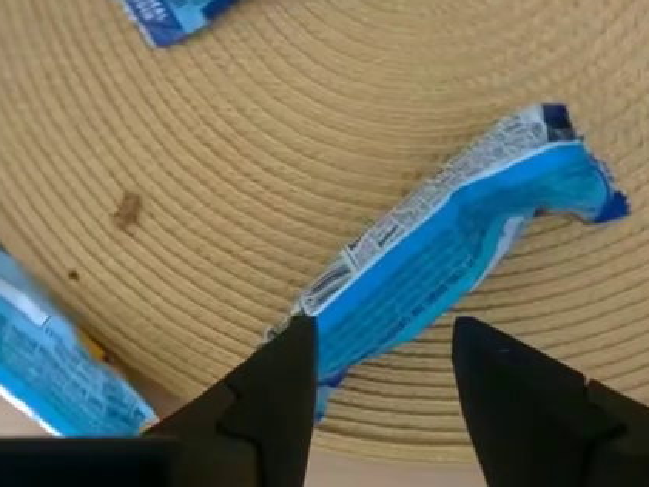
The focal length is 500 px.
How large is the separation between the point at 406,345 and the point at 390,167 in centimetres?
5.8

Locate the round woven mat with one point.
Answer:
[304, 141]

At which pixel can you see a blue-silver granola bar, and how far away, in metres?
(461,256), 0.133 metres

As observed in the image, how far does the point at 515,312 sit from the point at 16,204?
17.5 cm

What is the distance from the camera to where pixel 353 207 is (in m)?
0.160

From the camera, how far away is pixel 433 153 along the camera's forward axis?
0.154 meters

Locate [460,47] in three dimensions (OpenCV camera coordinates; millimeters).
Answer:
(41, -59, 148)

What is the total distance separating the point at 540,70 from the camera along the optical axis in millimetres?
145

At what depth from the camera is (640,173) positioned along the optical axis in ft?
0.475

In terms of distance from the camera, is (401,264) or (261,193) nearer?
(401,264)

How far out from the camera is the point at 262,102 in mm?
160

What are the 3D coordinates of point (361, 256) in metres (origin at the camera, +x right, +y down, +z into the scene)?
(0.010, 0.004, 0.139)

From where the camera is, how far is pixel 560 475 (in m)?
0.064

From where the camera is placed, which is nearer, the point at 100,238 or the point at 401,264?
the point at 401,264

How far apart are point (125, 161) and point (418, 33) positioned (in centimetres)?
10.3

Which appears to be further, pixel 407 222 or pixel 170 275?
pixel 170 275

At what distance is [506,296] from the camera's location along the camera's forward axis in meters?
0.156

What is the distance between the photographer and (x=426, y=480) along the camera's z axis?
0.171 meters
